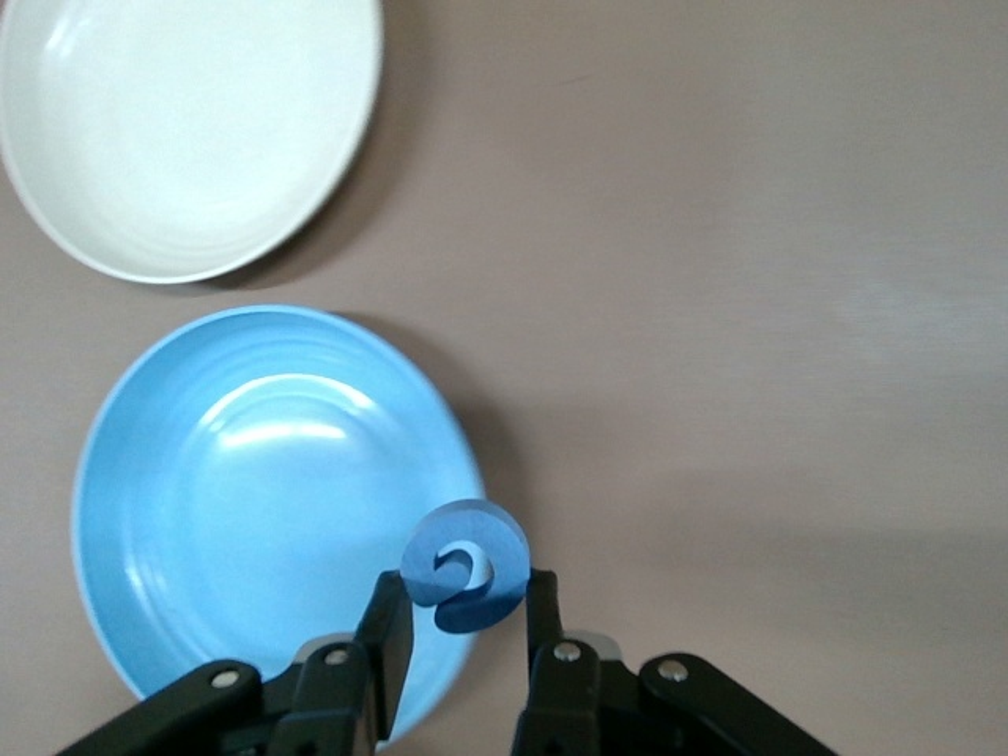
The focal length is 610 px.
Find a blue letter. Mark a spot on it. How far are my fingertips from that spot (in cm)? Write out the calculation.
Where the fingertips would meet: pixel (467, 602), depth ~ 16.4 cm
Blue letter: pixel (466, 567), depth ~ 14.5 cm
Forward = object depth - fingertip depth = 14.5 - 16.4 = -1.9 cm
Right of the fingertips ~ 0.1 cm
Down from the fingertips ~ -1.5 cm
Straight-line distance = sqrt(forward**2 + right**2 + down**2) = sqrt((-1.9)**2 + 0.1**2 + (-1.5)**2) = 2.4 cm
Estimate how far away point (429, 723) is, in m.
0.28
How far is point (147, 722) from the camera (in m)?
0.10
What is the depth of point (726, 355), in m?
0.25
